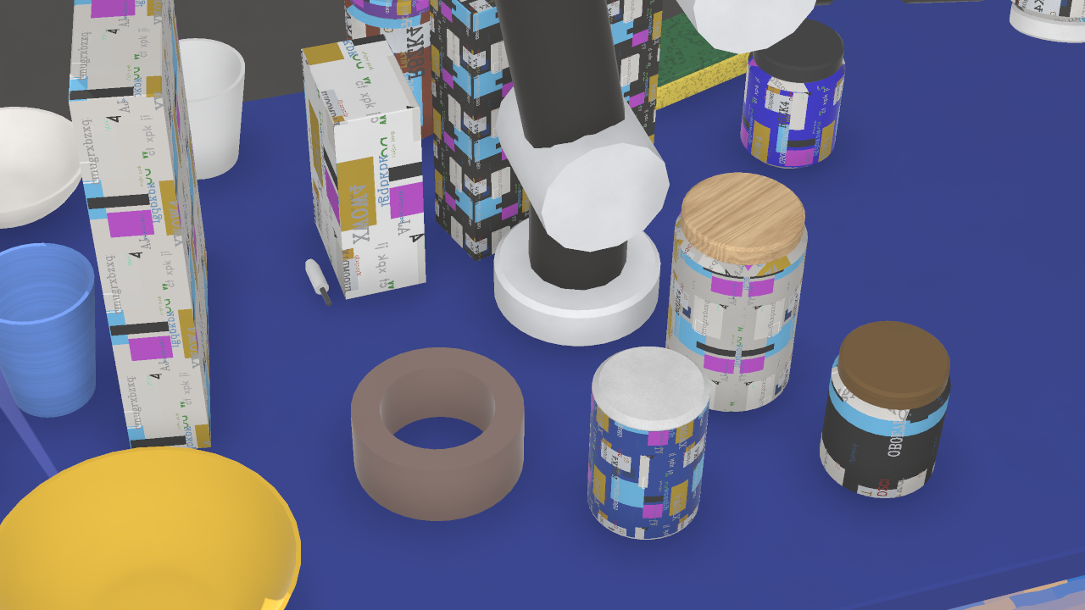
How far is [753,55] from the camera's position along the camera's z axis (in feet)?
5.109

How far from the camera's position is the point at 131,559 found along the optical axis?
128.6 cm

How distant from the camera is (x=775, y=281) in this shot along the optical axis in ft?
4.317

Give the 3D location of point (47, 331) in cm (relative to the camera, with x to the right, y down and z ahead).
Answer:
(-32.3, 1.7, 132.0)

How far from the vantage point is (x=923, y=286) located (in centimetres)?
149.7

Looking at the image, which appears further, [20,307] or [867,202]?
[867,202]

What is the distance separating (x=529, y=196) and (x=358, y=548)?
0.269 meters

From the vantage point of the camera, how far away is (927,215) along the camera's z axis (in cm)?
155.8

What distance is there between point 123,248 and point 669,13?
1043mm

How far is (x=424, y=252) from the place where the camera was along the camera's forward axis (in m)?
1.472

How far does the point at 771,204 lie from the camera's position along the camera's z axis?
1.329 meters

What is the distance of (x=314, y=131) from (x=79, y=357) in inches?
9.29

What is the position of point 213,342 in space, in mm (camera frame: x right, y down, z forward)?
(-235, 27, 1443)

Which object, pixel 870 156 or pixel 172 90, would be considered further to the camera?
pixel 870 156

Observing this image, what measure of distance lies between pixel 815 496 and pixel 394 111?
1.261 feet

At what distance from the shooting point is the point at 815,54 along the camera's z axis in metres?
1.542
